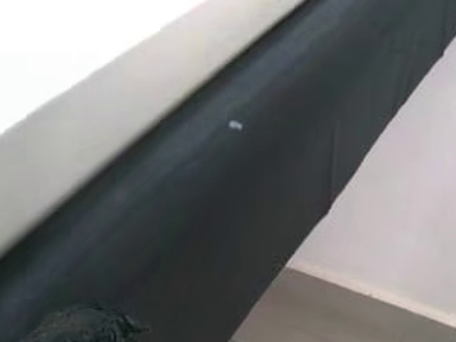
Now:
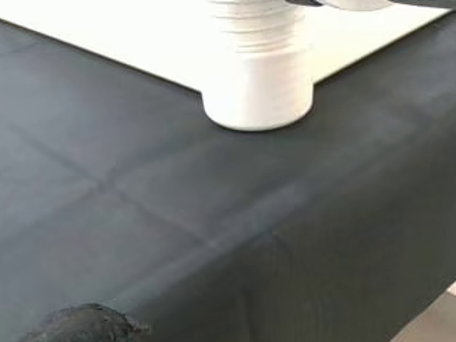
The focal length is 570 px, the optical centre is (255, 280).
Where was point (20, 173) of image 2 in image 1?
out of view
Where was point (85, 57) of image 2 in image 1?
out of view
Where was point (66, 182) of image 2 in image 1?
out of view
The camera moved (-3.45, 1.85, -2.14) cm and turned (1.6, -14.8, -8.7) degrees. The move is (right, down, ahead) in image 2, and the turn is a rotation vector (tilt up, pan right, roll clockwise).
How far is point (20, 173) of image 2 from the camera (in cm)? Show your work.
Match in image 1: out of view, so can't triangulate
Depth ≈ 26.4 cm
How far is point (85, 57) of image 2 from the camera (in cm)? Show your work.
Match in image 1: out of view, so can't triangulate
Depth ≈ 37.2 cm
